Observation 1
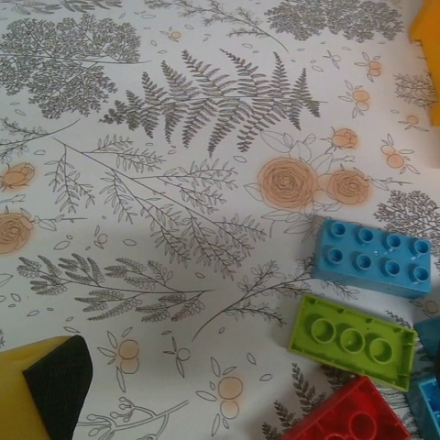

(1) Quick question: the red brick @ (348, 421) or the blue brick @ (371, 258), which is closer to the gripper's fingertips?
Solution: red brick
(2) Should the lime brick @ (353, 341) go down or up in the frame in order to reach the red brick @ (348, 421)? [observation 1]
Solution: down
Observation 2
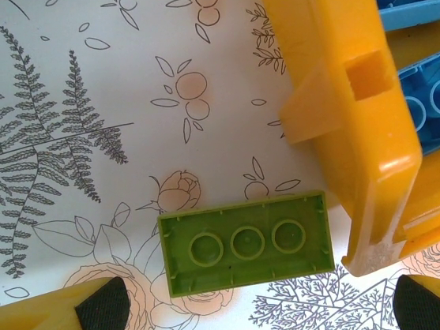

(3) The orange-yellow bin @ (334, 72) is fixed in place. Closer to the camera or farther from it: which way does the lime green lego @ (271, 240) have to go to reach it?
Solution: closer
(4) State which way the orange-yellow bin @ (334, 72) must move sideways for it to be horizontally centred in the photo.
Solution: left
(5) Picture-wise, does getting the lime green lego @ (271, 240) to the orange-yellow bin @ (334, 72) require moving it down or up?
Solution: up
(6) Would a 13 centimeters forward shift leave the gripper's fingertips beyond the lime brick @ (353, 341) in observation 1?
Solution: yes
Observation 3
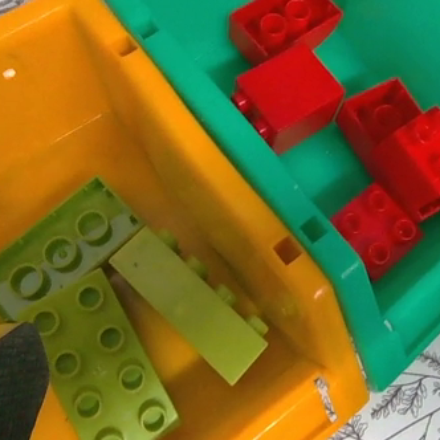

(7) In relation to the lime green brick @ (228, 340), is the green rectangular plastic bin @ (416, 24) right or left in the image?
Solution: right
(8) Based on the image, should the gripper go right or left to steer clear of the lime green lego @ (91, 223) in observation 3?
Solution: right
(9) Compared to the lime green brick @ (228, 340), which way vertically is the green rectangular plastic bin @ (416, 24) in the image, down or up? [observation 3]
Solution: up
